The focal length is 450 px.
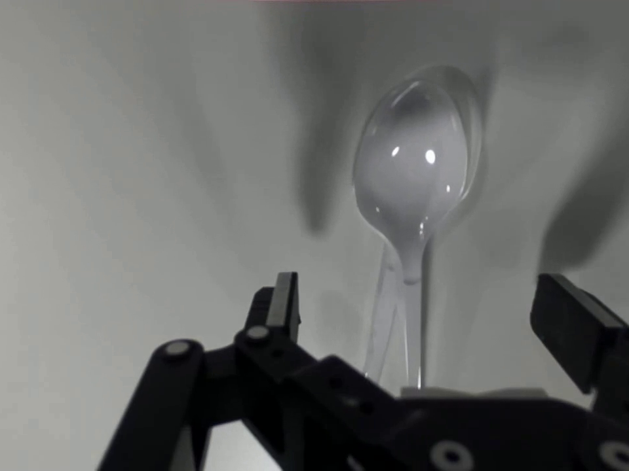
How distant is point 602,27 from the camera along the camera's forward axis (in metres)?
0.13

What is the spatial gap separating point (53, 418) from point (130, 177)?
0.458 feet

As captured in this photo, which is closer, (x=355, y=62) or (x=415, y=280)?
(x=355, y=62)

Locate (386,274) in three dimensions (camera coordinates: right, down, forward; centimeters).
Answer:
(2.8, 1.5, 17.1)

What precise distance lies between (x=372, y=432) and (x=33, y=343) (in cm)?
19.8

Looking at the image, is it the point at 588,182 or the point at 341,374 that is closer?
the point at 341,374

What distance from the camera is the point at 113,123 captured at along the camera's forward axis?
0.17 meters

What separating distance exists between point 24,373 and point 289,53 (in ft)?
0.65

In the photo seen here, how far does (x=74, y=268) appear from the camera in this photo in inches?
7.68

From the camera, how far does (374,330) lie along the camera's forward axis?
180 millimetres

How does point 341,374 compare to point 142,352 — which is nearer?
point 341,374

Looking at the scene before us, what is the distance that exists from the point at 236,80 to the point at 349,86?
39mm

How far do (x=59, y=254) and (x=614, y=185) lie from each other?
8.45 inches

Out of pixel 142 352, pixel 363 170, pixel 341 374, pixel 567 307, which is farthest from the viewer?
pixel 142 352

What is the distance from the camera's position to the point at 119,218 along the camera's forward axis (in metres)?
0.18

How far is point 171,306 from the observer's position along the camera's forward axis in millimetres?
193

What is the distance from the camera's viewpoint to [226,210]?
0.568ft

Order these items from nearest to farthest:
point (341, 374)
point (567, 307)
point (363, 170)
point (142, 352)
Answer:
point (341, 374) → point (567, 307) → point (363, 170) → point (142, 352)

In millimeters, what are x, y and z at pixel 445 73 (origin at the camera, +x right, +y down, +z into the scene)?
(42, -52, 144)

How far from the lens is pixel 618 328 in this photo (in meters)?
0.12

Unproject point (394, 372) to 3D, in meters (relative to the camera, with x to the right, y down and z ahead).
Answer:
(0.033, 0.057, 0.185)

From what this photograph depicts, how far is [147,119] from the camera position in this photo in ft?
0.55

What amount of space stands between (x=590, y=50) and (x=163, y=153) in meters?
0.15
